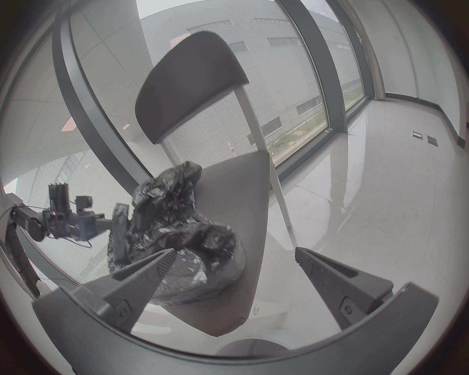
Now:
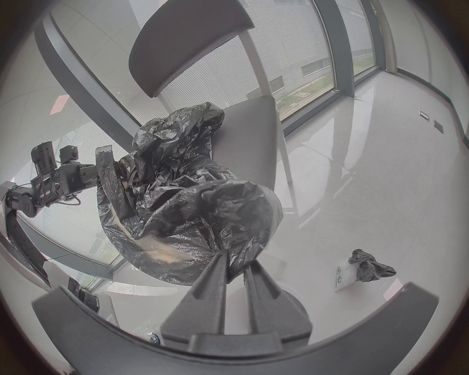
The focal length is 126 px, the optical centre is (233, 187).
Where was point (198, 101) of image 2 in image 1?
[198, 145]
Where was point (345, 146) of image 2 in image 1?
[343, 184]
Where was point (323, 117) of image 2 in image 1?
[319, 156]
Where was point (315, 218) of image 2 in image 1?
hidden
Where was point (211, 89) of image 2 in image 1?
[212, 136]
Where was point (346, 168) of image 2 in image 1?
[345, 206]
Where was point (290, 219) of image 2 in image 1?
[290, 265]
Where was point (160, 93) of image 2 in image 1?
[162, 140]
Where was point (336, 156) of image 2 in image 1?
[334, 196]
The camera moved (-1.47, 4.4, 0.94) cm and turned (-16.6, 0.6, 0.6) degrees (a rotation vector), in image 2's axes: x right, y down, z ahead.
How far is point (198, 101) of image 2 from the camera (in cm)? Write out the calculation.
In image 1: (198, 145)
Lens distortion: too large to triangulate
Estimated depth ~ 54.1 cm
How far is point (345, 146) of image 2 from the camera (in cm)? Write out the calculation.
In image 1: (343, 184)
Lens distortion: too large to triangulate
Estimated depth ~ 53.4 cm
